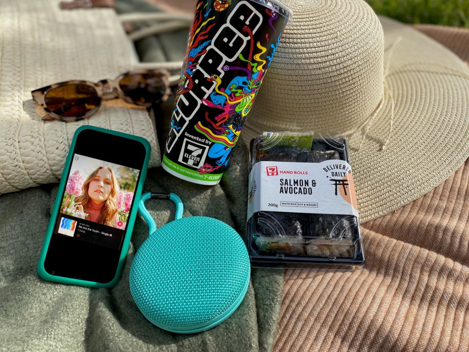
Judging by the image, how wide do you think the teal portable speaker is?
9.7 cm.
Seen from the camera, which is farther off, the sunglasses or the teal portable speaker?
The sunglasses.
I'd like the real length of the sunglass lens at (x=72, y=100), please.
5.5 cm.
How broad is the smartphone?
7.2 cm.
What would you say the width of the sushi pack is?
9.3 cm.
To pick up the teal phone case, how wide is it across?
7.1 cm.
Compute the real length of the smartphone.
13.9 cm.
